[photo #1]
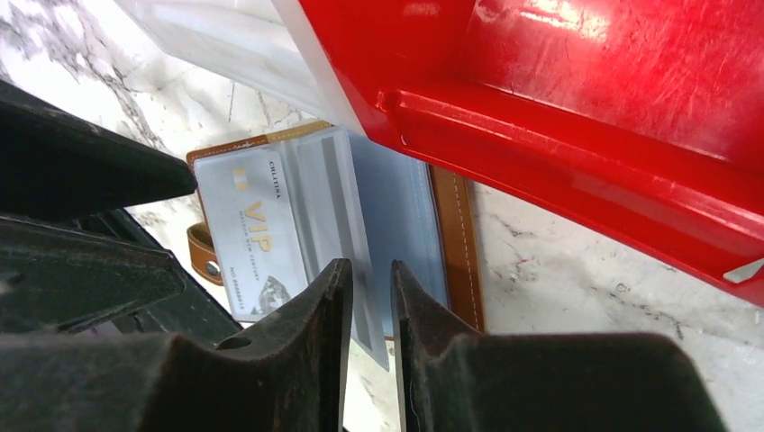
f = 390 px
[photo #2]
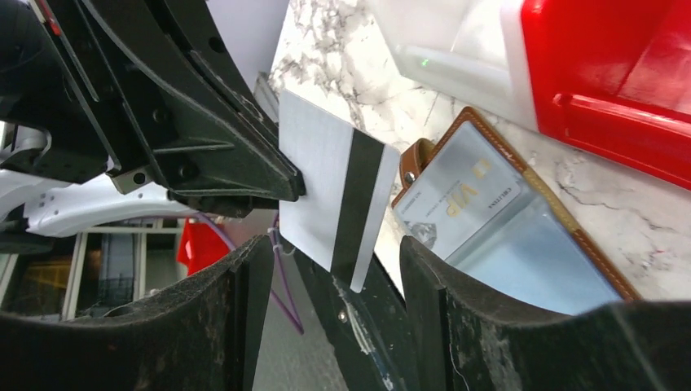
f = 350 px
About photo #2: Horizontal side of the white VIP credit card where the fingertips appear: left
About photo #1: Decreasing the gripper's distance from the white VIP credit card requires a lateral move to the left.
